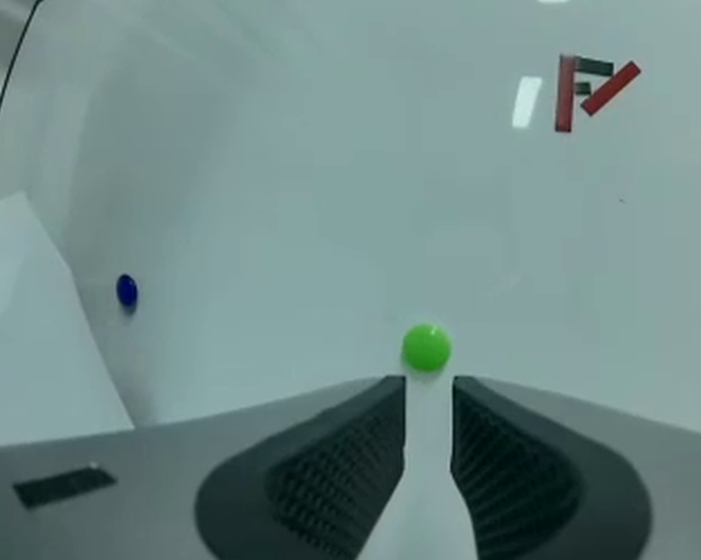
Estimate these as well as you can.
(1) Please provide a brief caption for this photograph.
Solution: Gripper facing a glossy white surface
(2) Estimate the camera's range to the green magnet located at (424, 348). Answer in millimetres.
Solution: The distance between the lens and the green magnet located at (424, 348) is 212 mm.
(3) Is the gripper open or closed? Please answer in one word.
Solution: Open
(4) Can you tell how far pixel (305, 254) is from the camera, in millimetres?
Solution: The z-distance from the camera to pixel (305, 254) is 239 mm.
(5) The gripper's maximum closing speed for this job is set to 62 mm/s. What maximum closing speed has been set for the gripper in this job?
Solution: 62 mm/s
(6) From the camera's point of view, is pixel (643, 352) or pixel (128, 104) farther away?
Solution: For pixel (128, 104) versus pixel (643, 352), the deeper object is pixel (128, 104).
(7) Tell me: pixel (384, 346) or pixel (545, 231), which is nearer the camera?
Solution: Of pixel (384, 346) and pixel (545, 231), the one in front from the camera's view is pixel (545, 231).
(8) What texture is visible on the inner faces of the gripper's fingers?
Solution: The inner faces of the fingers bear a dark, ridged texture.
